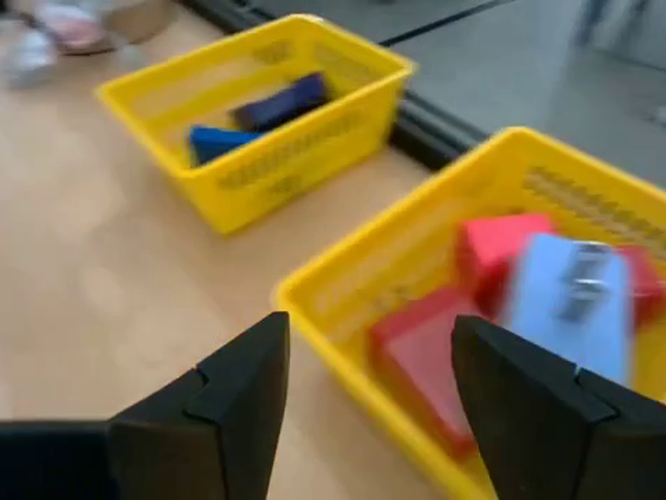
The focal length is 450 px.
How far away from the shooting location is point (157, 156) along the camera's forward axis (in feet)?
0.705

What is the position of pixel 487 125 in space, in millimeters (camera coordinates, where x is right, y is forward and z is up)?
(629, 1835, 506)

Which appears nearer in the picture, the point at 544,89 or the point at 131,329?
the point at 131,329

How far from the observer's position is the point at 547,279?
17.4 cm

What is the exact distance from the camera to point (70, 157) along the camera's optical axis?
312mm

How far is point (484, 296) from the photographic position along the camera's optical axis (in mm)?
201

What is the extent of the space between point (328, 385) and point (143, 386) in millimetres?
83

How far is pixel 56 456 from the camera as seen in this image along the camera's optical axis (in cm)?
3.5

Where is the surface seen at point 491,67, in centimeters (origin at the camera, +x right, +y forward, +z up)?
(75.8, 214.8, 87.1)

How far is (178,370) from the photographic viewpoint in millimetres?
204

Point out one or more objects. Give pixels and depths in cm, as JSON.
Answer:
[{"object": "light blue block", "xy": [569, 313], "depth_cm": 16.4}]

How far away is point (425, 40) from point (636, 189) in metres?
2.420

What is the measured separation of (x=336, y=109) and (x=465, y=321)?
17.0 cm

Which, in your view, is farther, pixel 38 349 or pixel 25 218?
pixel 25 218

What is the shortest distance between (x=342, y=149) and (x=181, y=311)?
0.132 meters

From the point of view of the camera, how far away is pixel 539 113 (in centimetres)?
188.6

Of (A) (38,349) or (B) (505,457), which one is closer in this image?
(B) (505,457)

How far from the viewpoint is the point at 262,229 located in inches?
10.27
